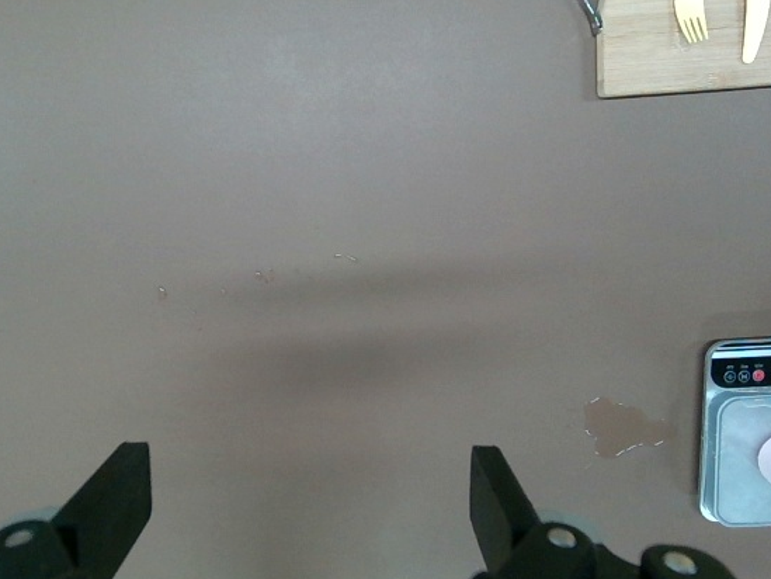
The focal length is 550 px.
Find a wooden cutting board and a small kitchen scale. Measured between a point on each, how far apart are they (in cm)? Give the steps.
Wooden cutting board: at (646, 56), depth ~ 52.2 cm
Small kitchen scale: at (746, 427), depth ~ 55.1 cm
Gap in the image plane ~ 38.7 cm
Depth gap = 55.1 - 52.2 = 2.9 cm
Straight-line distance = sqrt(gap in the image plane**2 + depth gap**2) = sqrt(38.7**2 + 2.9**2) = 38.8 cm
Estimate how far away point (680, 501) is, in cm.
60.3
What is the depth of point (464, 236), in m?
0.558
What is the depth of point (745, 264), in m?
0.559
